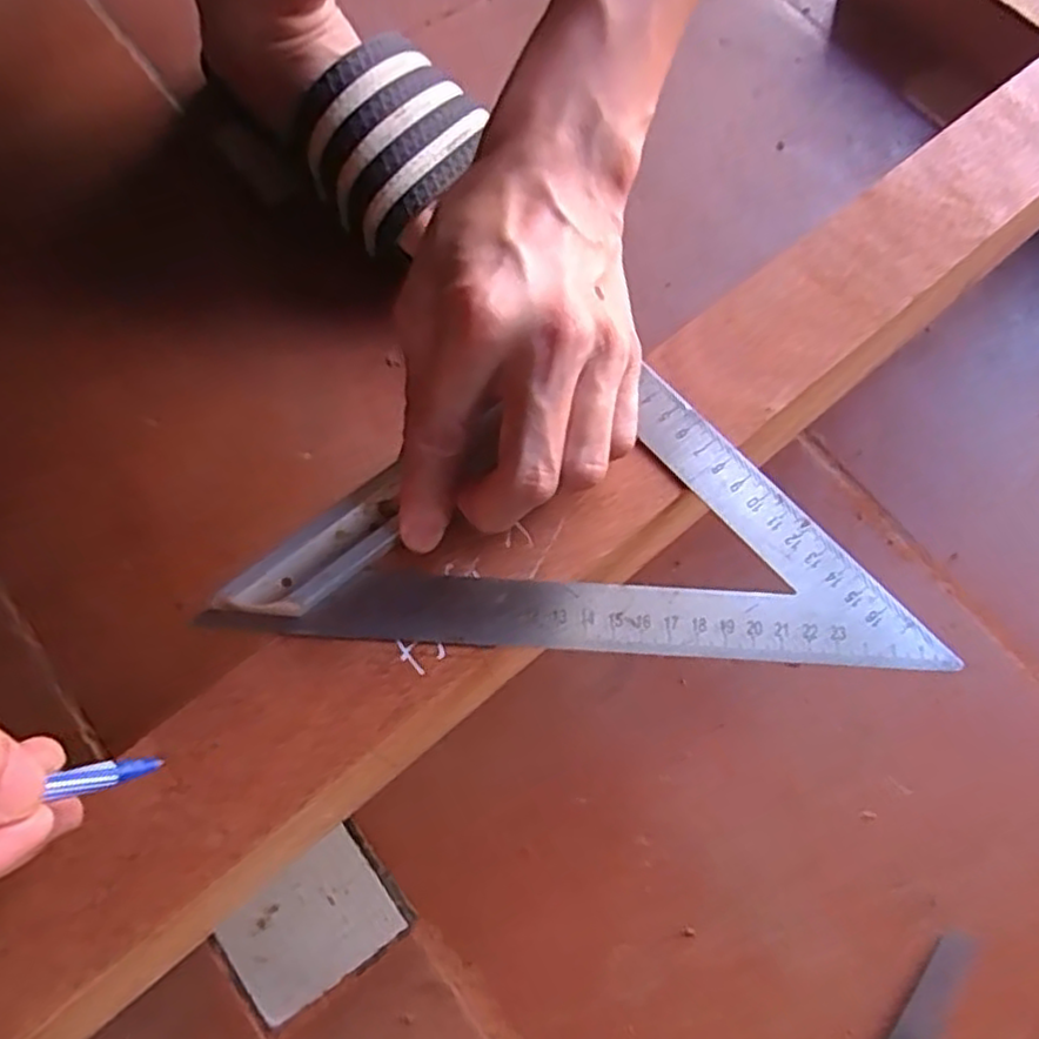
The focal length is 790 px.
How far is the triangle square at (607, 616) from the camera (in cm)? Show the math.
Opposite edges: (204, 616), (956, 657)
True size ≈ 27.9 cm
Size in pixels = √((956 − 204)² + (657 − 616)²) = 753 px
Distance = focal length × true size ÷ size in pixels = 790 × 27.9 ÷ 753 = 29.3 cm
